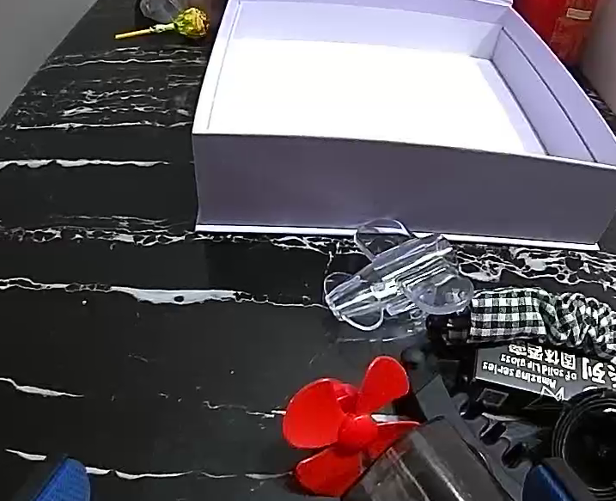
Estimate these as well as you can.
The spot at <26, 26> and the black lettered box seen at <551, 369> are 74.1 cm apart.
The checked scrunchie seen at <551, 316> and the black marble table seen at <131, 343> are 17.8 cm apart.
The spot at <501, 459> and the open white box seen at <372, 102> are 25.2 cm apart.
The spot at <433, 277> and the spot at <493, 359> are 4.2 cm apart.
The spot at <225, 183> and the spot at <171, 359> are 8.5 cm apart.
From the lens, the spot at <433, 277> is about 21.5 cm away.
